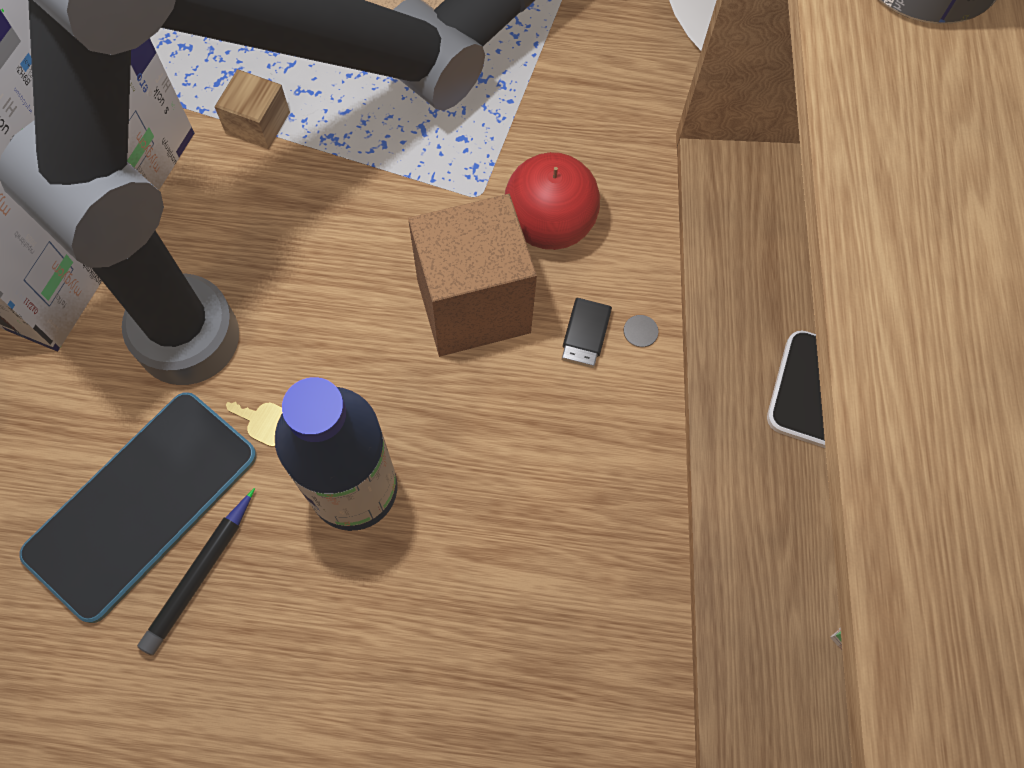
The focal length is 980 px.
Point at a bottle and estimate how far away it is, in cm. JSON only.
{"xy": [336, 454], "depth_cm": 50.6}
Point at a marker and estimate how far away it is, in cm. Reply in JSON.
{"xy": [193, 578], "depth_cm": 59.9}
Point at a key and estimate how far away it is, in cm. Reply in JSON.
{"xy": [259, 421], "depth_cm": 64.5}
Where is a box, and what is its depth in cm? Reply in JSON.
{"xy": [474, 274], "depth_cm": 59.2}
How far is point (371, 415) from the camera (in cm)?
52.9
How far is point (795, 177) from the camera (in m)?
0.710
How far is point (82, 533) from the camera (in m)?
0.611
